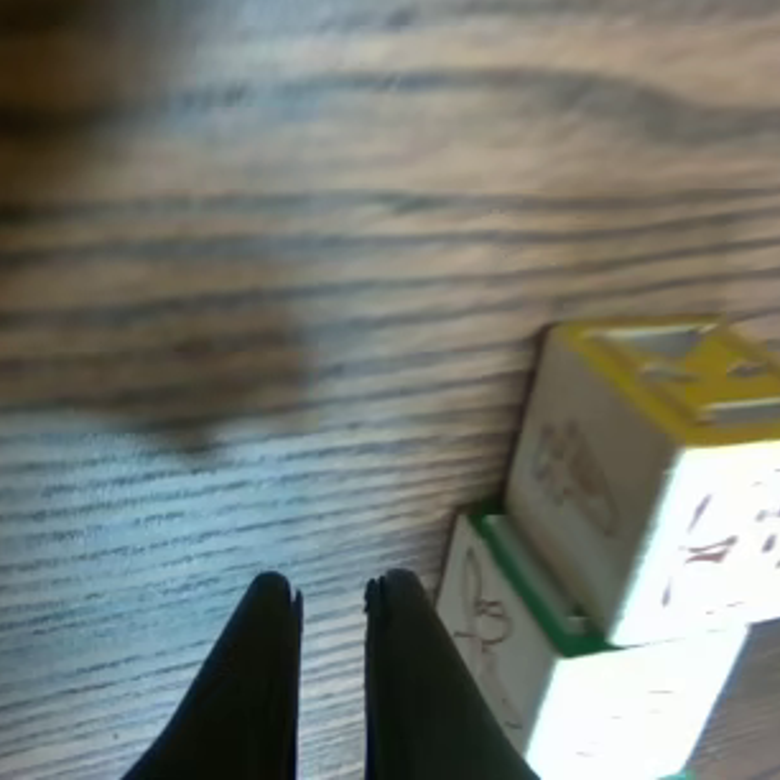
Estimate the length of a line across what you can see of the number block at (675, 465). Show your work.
True span ~ 4.4 cm
Endpoints: (596, 625), (741, 336)
Span in the image = sqrt((741 - 596)**2 + (625 - 336)**2) = 323 px
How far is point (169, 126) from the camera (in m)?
0.09
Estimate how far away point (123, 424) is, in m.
0.10
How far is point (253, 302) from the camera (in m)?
0.10
